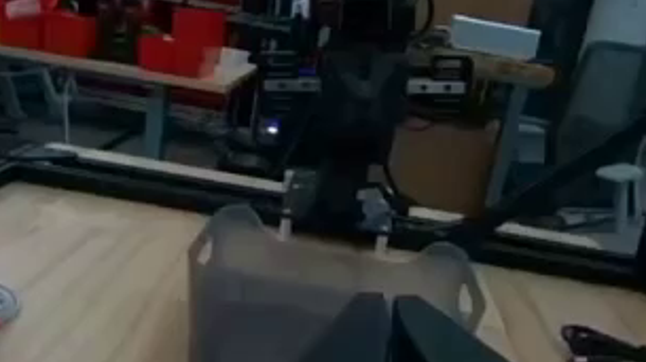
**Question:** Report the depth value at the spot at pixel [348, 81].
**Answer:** roughly 56.6 centimetres

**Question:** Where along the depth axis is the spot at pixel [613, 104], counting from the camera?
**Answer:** roughly 276.3 centimetres

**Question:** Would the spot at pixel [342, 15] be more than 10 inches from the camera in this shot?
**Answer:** yes

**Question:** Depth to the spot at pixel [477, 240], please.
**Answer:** roughly 80.1 centimetres

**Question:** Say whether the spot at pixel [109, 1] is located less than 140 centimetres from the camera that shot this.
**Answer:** no

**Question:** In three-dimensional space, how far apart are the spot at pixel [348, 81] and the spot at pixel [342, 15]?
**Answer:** roughly 6.4 centimetres

